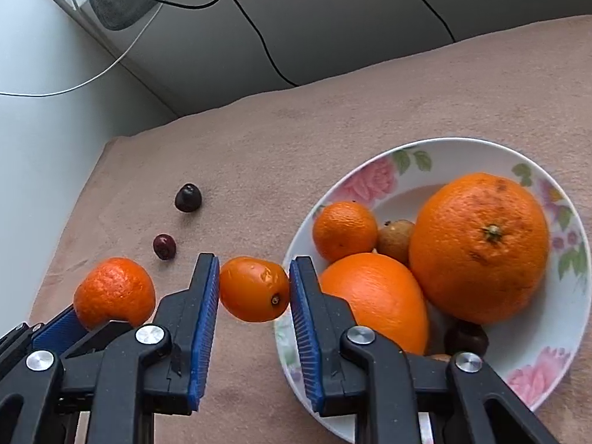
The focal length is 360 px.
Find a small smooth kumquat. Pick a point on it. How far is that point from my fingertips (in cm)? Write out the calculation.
Where the fingertips would meet: at (252, 274), depth ≈ 12.9 cm
Small smooth kumquat: at (254, 289), depth ≈ 11.4 cm
Ahead = object depth - fingertip depth = 11.4 - 12.9 = -1.5 cm
Right of the fingertips ≈ 0.0 cm
Down from the fingertips ≈ 0.1 cm
Total distance = sqrt(ahead^2 + right^2 + down^2) = sqrt((-1.5)^2 + 0.0^2 + 0.1^2) = 1.5 cm
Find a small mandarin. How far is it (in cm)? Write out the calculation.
Location: (345, 231)
Edge pixels: (312, 238), (376, 220)
Size in the image = sqrt((376 - 312)^2 + (238 - 220)^2) = 66 px
Physical size ≈ 3.8 cm
Depth = focal length * physical size / size in the image = 360 * 3.8 / 66 = 20.7 cm
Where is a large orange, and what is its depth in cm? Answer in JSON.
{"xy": [371, 303], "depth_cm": 13.9}
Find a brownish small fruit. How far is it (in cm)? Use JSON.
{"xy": [396, 241], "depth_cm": 18.6}
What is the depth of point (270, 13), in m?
0.442
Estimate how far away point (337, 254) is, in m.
0.192
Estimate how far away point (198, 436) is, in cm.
20.6
